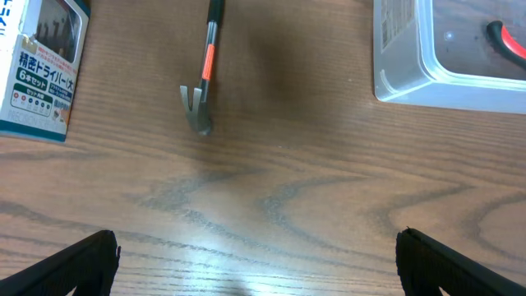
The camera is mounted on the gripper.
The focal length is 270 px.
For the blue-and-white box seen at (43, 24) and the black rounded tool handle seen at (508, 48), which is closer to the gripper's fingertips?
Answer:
the blue-and-white box
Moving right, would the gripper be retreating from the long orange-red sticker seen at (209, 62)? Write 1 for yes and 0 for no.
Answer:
1
